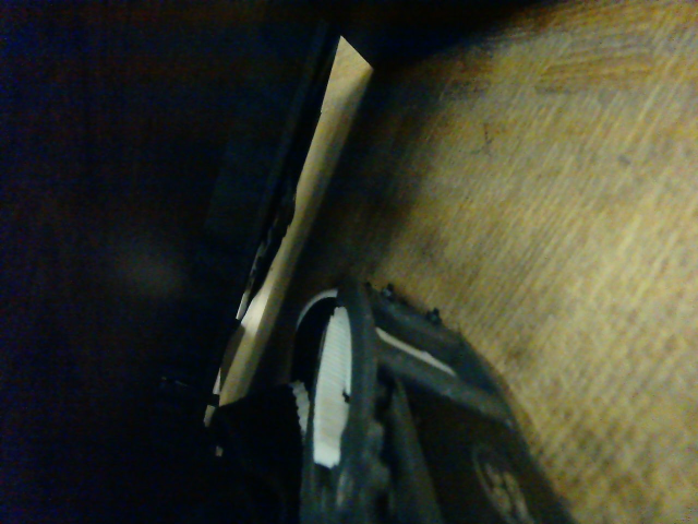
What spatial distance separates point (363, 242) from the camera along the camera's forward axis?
0.18 m

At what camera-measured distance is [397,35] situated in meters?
0.21

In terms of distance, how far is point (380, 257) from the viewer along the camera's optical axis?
15.9cm

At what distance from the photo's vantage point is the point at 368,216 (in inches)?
7.45

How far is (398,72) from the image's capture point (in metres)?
0.22

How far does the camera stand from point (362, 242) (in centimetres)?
18.5

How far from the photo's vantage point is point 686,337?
0.169 feet

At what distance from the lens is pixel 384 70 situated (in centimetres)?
24.6

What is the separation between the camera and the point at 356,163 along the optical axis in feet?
0.79

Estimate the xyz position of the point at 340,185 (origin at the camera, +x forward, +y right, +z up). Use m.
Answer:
(0.258, 0.011, 0.040)
